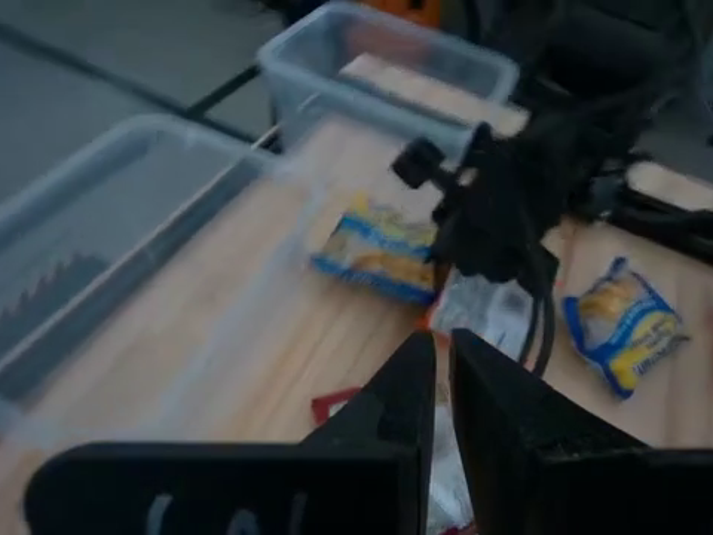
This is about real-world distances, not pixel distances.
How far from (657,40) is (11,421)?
1.778ft

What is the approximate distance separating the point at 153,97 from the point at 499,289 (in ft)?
6.877

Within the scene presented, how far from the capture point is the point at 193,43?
246.8 centimetres

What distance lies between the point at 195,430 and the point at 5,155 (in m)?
1.891

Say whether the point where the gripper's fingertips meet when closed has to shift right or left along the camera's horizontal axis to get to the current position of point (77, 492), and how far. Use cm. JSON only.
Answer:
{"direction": "left", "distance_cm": 4.1}

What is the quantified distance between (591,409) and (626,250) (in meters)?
0.246

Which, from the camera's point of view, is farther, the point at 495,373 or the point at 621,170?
the point at 621,170

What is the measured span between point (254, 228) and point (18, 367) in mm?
246

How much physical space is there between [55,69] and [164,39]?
20.22 inches

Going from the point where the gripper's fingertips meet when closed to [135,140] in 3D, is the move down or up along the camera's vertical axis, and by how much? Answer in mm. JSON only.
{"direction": "up", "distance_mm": 128}

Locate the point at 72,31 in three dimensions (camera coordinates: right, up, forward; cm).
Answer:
(-133.2, 110.9, 240.1)

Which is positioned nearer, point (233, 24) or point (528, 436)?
point (528, 436)

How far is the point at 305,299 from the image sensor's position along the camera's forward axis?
0.499 metres

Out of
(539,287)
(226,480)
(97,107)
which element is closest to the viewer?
(226,480)

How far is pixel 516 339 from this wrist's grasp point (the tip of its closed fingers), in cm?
36.7

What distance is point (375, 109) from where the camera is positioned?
486mm

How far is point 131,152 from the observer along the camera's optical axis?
431 mm

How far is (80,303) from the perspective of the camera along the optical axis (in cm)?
46.8

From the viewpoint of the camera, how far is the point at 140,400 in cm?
41.7

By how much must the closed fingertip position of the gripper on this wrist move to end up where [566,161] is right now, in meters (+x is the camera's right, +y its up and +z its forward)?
(0.115, 0.089, 0.192)

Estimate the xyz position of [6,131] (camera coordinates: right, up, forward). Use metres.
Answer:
(-1.294, 0.505, 1.918)

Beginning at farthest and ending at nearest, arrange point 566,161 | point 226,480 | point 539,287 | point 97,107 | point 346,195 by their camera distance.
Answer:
point 97,107
point 346,195
point 539,287
point 566,161
point 226,480

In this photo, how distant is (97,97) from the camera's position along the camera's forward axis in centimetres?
211.1

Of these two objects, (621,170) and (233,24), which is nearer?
(621,170)

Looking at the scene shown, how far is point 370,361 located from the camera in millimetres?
460

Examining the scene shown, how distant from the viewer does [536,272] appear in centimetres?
39.2

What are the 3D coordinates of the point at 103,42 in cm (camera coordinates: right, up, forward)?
(-118.0, 105.6, 237.8)
